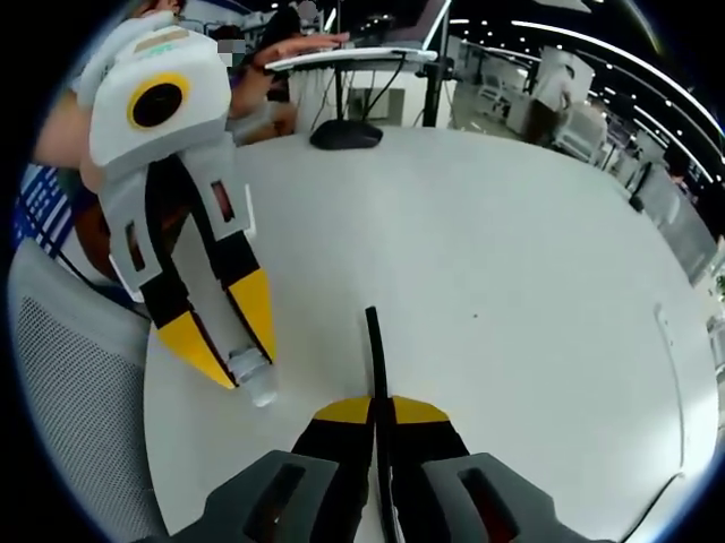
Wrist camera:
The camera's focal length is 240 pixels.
1. What distance is the spot at pixel <399, 217> from the camera at? Tell me briefly.
8.3 inches.
2. What distance is the spot at pixel <264, 373> from the camera at? Tell me briefly.
4.4 inches.
3. What distance is the spot at pixel <526, 460> from the camera at? Tell me briefly.
3.7 inches.
4. What distance is the spot at pixel <213, 307> from the camera at? Tell me briefly.
6.0 inches.
5. What distance is the spot at pixel <219, 277> from the camera at? Tell me briefly.
4.2 inches.
6. What distance is the spot at pixel <554, 166> from the camera at? Tell me briefly.
14.0 inches.
7. Is the spot at pixel <326, 162> more than 5 inches from where the picture was taken?
yes
8. Give an estimate of the distance between the spot at pixel <219, 277> and the spot at pixel <326, 162>. Tell me briefly.
Approximately 8.8 inches.
